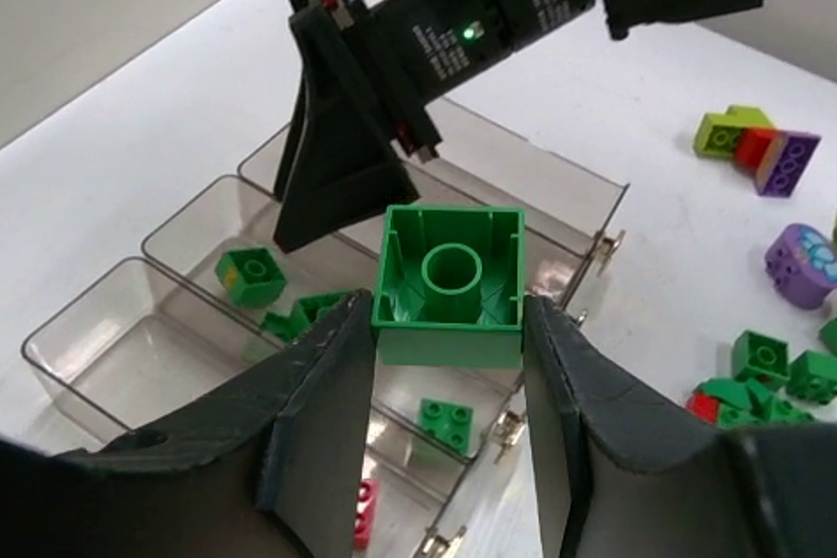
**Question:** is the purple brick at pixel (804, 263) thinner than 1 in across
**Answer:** No

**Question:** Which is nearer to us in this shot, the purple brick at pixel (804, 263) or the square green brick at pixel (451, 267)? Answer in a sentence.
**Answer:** Out of the purple brick at pixel (804, 263) and the square green brick at pixel (451, 267), closest to the camera is the square green brick.

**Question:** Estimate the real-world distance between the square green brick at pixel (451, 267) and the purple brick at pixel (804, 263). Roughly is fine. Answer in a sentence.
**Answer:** Measured point to point, the square green brick at pixel (451, 267) and the purple brick at pixel (804, 263) are 18 in apart.

